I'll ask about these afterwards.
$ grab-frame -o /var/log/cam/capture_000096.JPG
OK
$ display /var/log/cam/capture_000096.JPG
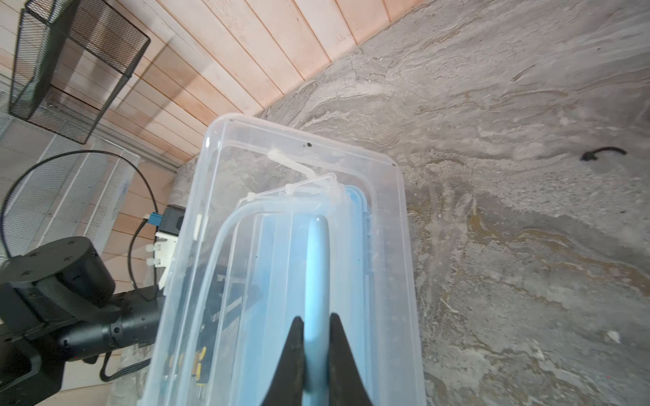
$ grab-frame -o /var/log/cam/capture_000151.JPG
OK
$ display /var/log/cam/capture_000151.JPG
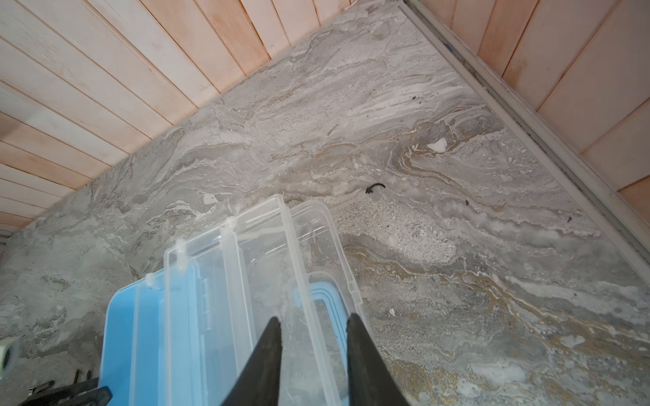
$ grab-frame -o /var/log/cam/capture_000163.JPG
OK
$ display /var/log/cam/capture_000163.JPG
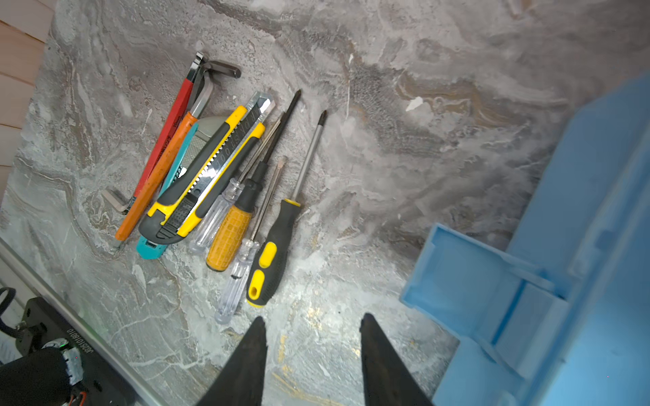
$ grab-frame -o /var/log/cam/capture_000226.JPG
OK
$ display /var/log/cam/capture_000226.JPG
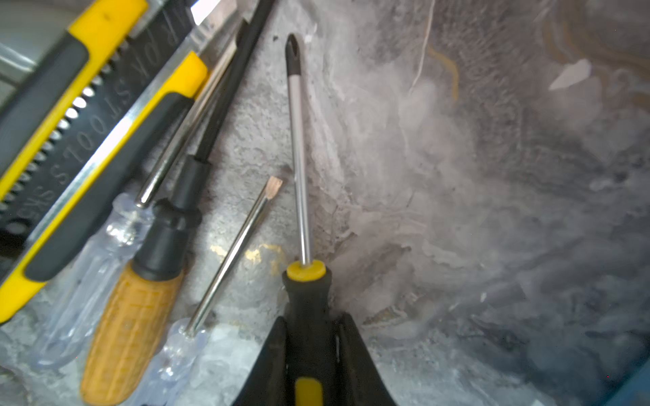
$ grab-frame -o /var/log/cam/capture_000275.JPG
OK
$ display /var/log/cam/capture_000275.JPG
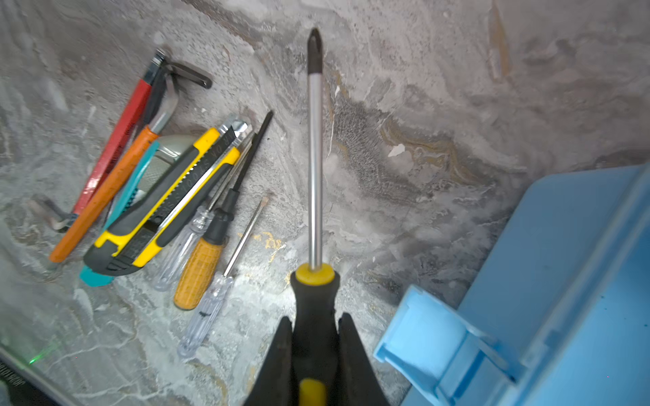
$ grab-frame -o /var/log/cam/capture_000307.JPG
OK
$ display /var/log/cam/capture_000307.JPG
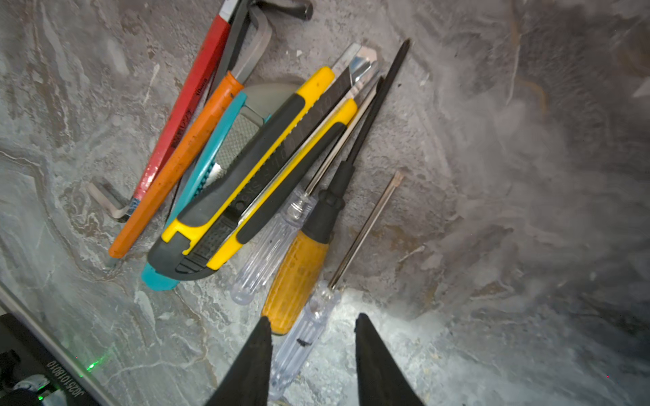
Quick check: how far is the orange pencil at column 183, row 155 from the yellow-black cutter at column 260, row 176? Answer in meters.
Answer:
0.052
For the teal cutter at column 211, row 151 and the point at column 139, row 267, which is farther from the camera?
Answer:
point at column 139, row 267
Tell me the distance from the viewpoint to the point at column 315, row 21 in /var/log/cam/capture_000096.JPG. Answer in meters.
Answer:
0.452
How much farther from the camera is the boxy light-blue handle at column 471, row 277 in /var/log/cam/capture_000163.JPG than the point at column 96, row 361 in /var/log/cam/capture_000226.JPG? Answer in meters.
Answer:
0.040
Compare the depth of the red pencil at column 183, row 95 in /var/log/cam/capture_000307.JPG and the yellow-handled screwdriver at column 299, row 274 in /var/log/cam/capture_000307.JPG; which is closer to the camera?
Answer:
yellow-handled screwdriver
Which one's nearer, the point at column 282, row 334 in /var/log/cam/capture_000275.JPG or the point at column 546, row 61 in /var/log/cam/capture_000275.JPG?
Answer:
point at column 282, row 334 in /var/log/cam/capture_000275.JPG
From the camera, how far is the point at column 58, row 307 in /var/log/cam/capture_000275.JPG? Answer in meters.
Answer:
0.222
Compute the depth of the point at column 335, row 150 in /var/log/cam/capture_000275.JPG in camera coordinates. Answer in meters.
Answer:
0.177
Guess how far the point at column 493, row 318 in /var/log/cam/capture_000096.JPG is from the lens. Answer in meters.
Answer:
0.200
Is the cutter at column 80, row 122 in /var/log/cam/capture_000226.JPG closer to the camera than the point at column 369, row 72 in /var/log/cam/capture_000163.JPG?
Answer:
Yes
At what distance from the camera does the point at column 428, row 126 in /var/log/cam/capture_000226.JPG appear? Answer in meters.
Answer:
0.081
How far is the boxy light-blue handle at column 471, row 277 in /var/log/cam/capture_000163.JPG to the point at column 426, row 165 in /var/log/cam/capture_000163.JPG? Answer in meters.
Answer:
0.076
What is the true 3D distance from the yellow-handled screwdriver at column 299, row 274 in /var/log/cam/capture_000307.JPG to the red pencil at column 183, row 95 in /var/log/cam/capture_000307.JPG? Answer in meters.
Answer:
0.131
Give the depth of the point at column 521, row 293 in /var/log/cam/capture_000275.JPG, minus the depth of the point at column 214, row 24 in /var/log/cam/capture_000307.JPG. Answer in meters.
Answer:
-0.021
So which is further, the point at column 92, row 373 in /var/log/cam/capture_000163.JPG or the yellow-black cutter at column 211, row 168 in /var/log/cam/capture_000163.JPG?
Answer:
point at column 92, row 373 in /var/log/cam/capture_000163.JPG
